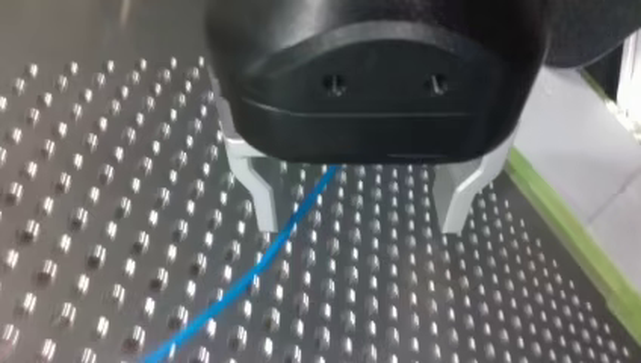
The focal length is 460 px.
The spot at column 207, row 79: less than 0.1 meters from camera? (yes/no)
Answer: No.
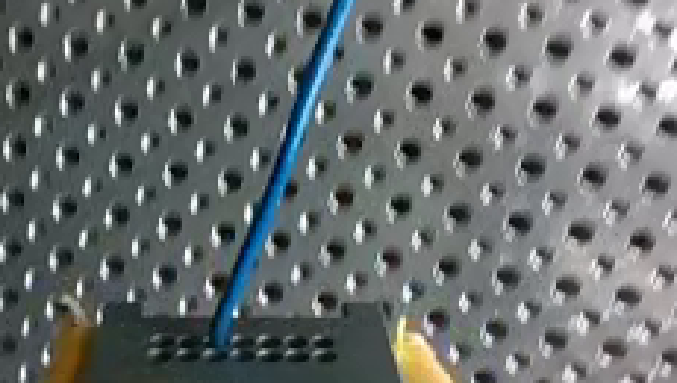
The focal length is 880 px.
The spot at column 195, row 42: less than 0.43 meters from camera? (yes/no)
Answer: Yes.
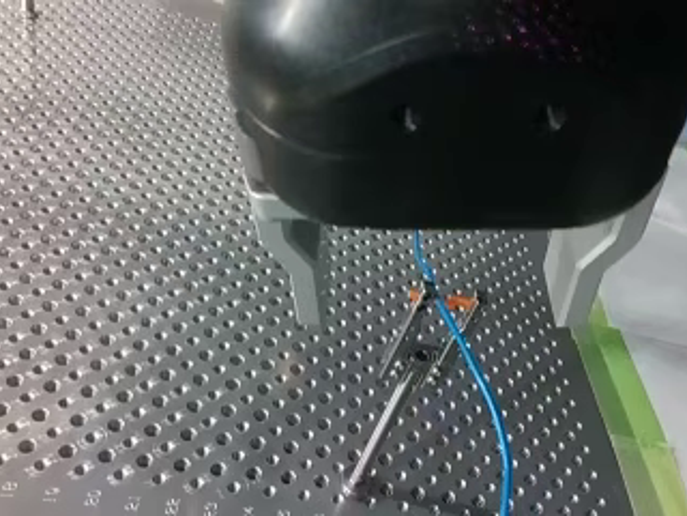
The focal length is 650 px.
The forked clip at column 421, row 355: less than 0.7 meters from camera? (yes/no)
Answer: Yes.
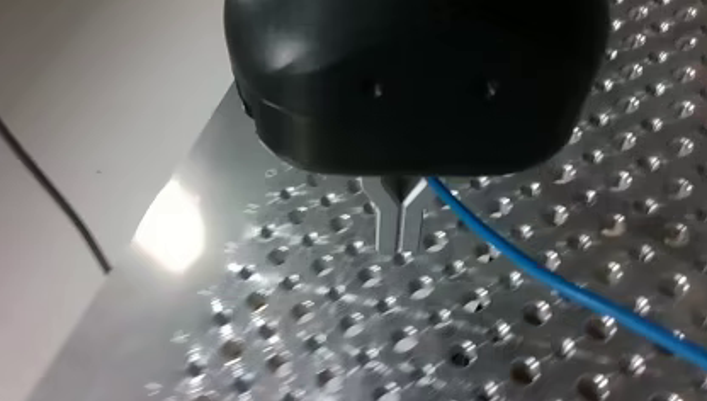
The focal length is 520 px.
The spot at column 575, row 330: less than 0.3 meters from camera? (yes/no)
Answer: Yes.
